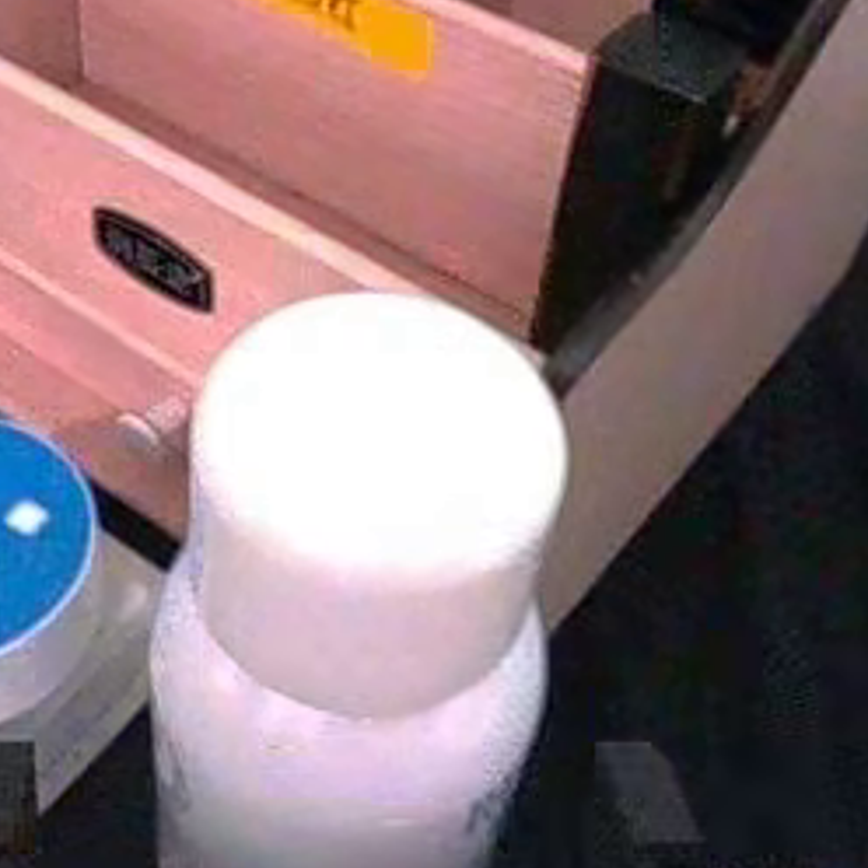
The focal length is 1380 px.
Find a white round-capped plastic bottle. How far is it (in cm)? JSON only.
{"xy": [348, 656], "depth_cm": 12.7}
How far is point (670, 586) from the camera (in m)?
0.29
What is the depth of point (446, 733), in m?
0.14
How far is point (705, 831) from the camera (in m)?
0.25
